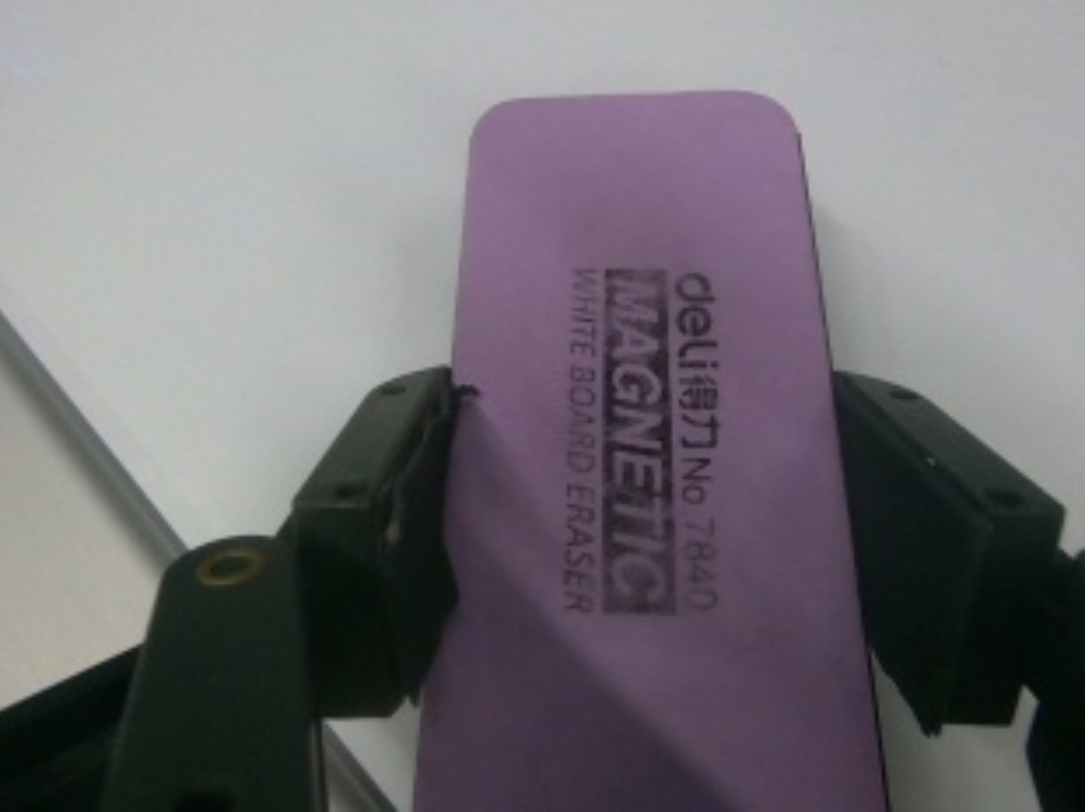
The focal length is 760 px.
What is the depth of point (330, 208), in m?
0.150
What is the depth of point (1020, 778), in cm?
10.4
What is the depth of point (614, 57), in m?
0.161
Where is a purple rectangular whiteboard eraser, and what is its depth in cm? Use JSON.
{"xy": [649, 684], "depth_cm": 7.6}
